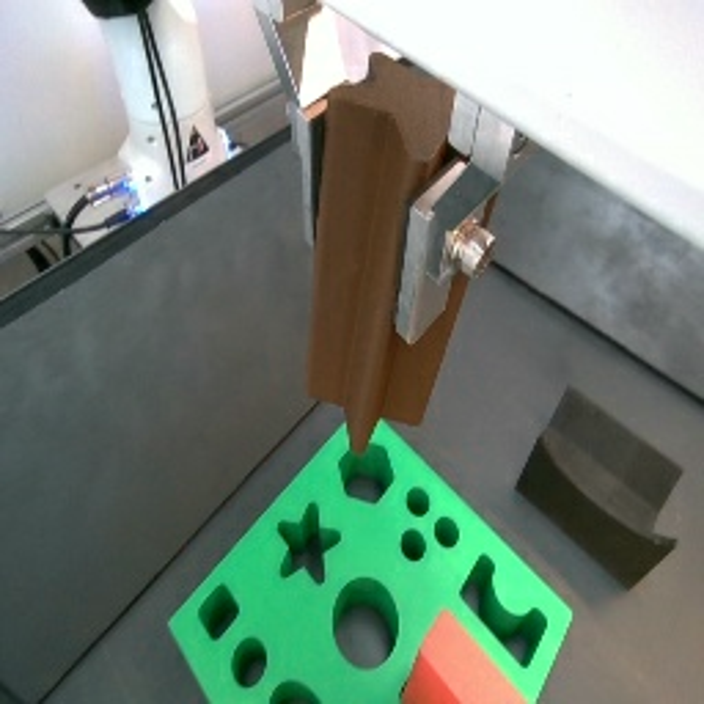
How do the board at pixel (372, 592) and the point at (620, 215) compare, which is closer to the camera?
The board at pixel (372, 592)
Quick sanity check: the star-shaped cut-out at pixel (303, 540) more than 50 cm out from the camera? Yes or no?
No
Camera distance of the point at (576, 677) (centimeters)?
Roughly 36.2 cm
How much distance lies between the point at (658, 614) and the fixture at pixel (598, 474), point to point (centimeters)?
Roughly 10.6 cm
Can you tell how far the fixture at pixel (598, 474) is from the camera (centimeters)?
Roughly 45.3 cm
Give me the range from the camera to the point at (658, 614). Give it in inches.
Roughly 15.3 in
